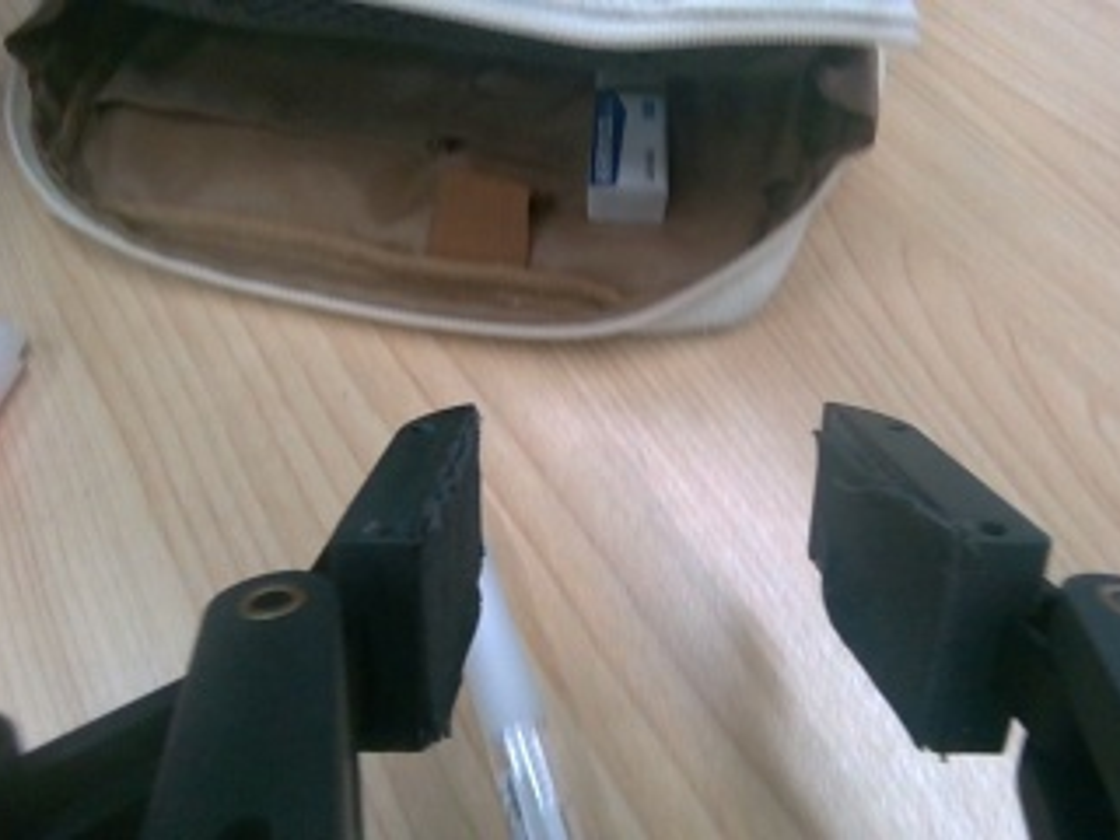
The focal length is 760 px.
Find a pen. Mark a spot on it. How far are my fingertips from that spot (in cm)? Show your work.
Where the fingertips would meet: pixel (643, 463), depth ~ 11.2 cm
Pen: pixel (498, 673), depth ~ 14.1 cm
Forward = object depth - fingertip depth = 14.1 - 11.2 = 2.9 cm
Right of the fingertips ~ -2.4 cm
Down from the fingertips ~ 4.1 cm
Distance = sqrt(forward**2 + right**2 + down**2) = sqrt(2.9**2 + (-2.4)**2 + 4.1**2) = 5.6 cm
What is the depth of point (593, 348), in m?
0.176
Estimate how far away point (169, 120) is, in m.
0.213
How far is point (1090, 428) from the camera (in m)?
0.155
